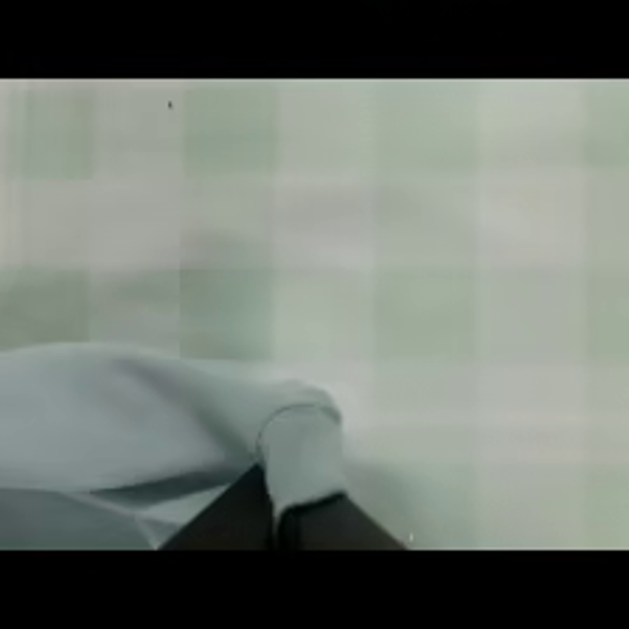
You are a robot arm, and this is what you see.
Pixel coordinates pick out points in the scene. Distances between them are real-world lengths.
Please determine how far apart pixel [431, 447] and pixel [23, 122] are.
Approx. 21.5 centimetres
Please determine how far apart pixel [268, 186] and pixel [473, 518] are.
Approx. 15.0 centimetres
Please determine how far apart pixel [607, 315] and pixel [422, 341] are.
Approx. 6.6 centimetres
Work out how far pixel [268, 186] is from the camera's viewpoint.
Approx. 25.8 centimetres
In this photo, does pixel [473, 518] lie less than 30 centimetres from the point the shot was taken from? Answer yes or no.
Yes
Is pixel [607, 315] or is pixel [23, 122] the farther one from the camera?
Pixel [23, 122]
How far is pixel [231, 265] from me, looking through this camera?
Approx. 25.7 centimetres
What is the distance between the camera and pixel [431, 447]?
Approx. 24.2 centimetres
